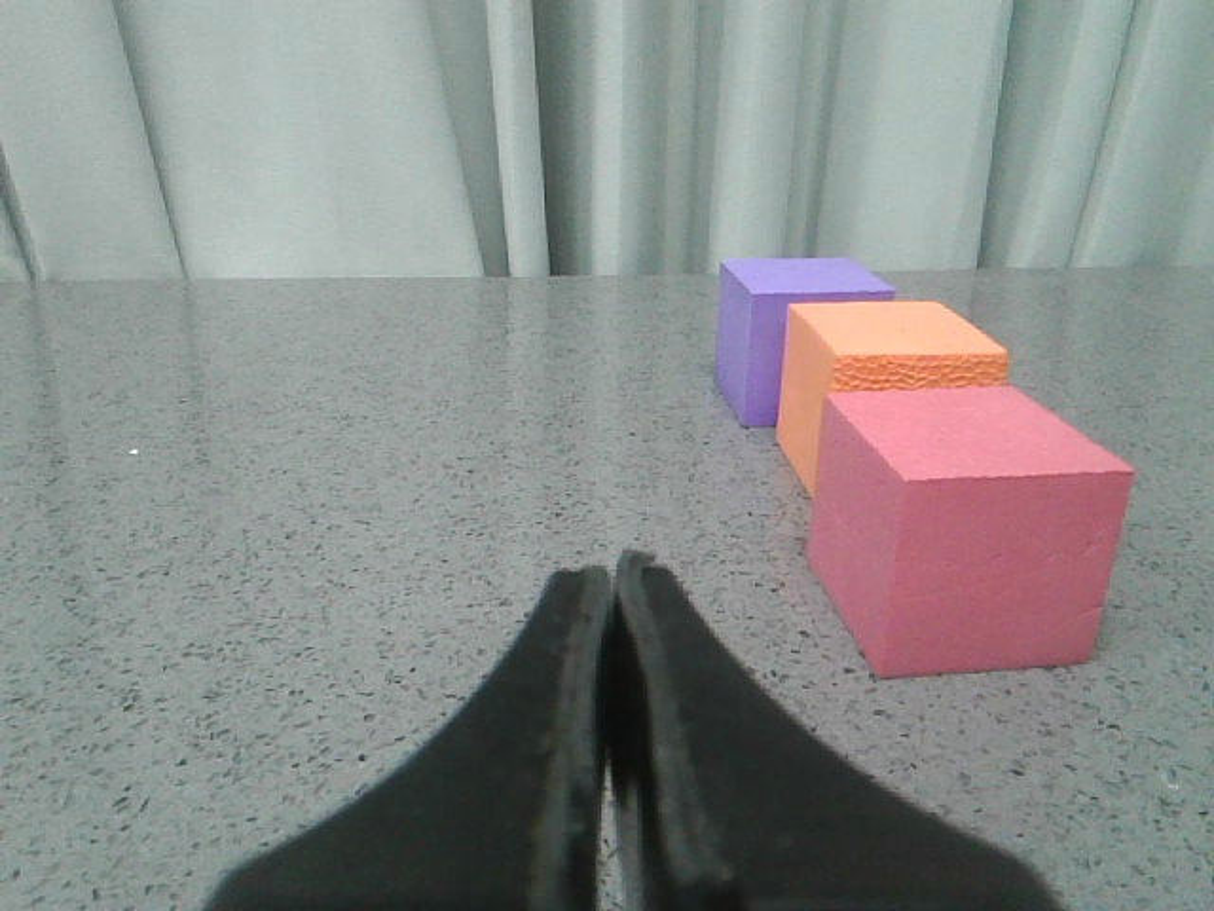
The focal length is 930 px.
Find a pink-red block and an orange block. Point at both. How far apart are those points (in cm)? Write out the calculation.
Pink-red block: pixel (968, 522), depth ≈ 23.4 cm
Orange block: pixel (854, 346), depth ≈ 31.7 cm
Difference across the image ≈ 5.1 cm
Depth difference = 31.7 - 23.4 = 8.3 cm
Total distance = √(difference across the image² + depth difference²) = √(5.1² + 8.3²) = 9.7 cm
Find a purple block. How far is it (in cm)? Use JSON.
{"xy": [761, 289], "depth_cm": 38.8}
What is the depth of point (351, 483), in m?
0.353
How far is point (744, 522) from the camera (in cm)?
32.6
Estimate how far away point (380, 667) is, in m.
0.253
